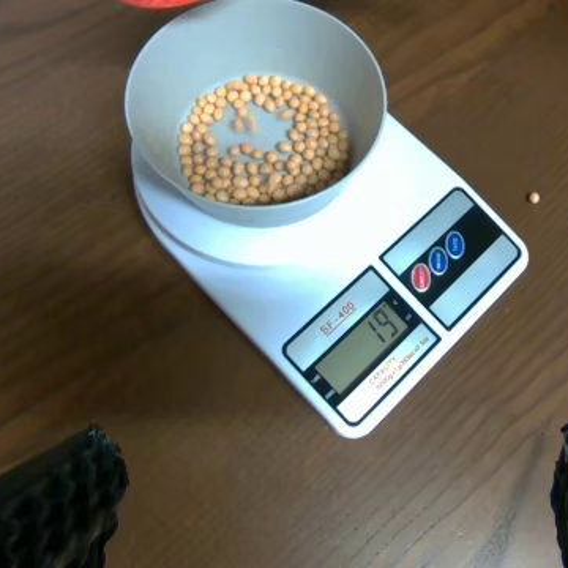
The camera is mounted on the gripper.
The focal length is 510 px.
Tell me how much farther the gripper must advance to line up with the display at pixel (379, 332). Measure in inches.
Around 6.4in forward.
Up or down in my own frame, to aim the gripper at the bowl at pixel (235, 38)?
In the gripper frame, pointing straight at the bowl at pixel (235, 38) requires the gripper to move up.
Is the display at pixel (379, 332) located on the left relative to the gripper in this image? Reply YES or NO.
NO.
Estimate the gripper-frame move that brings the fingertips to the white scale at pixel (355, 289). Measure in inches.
Go 0.3in to the right, 2.0in down and 6.9in forward.
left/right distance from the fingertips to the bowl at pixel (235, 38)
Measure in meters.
I'd say 0.056m to the left.
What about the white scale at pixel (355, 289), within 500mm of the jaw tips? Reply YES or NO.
YES.
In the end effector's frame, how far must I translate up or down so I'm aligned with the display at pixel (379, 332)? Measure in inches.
In the end effector's frame, the vertical correction needed to align with the display at pixel (379, 332) is 2.8in down.
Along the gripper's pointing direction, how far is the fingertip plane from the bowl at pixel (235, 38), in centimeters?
The bowl at pixel (235, 38): 22.7cm.
